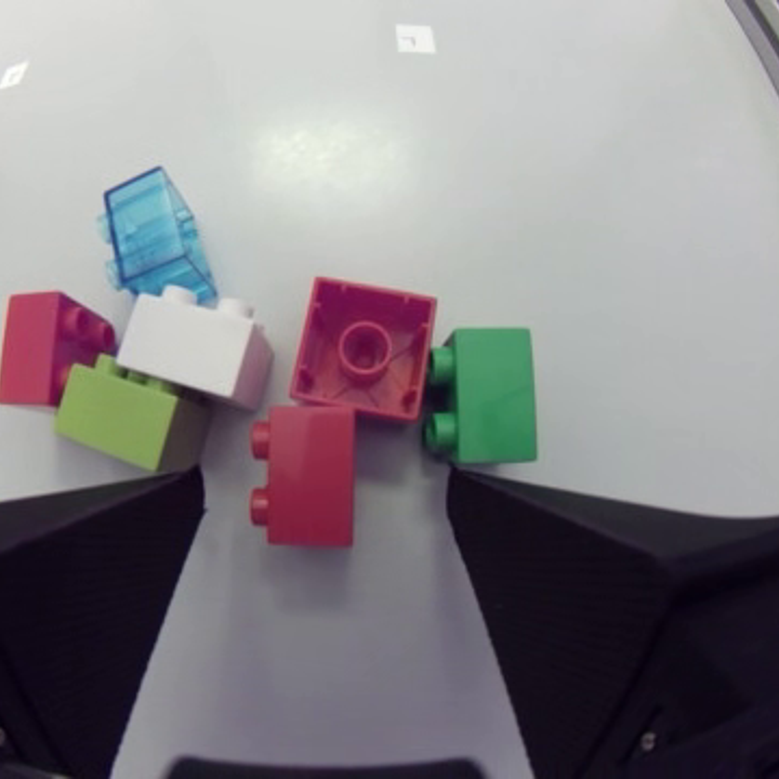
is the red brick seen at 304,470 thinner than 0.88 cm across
No
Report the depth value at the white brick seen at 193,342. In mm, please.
114 mm
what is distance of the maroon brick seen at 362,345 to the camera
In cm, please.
12.6 cm
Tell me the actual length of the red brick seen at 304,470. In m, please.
0.031 m
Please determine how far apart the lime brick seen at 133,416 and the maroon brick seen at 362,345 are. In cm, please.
6.0 cm
